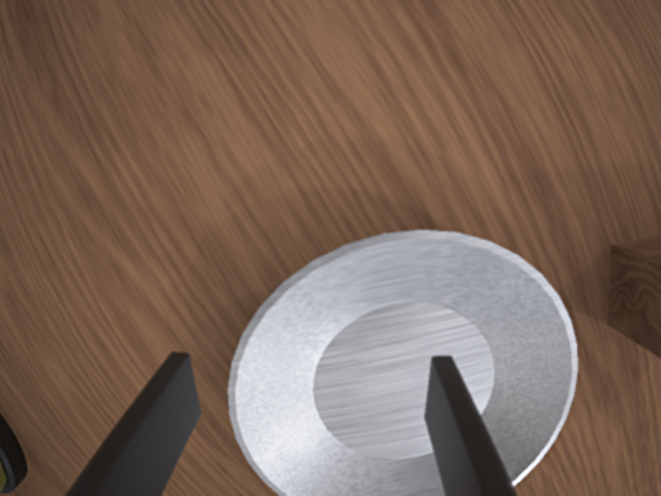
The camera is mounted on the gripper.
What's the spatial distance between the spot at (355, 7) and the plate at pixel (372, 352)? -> 0.143 metres
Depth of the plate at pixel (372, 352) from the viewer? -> 0.160 metres
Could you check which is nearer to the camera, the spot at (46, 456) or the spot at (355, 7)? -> the spot at (355, 7)
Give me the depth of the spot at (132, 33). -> 0.142 metres
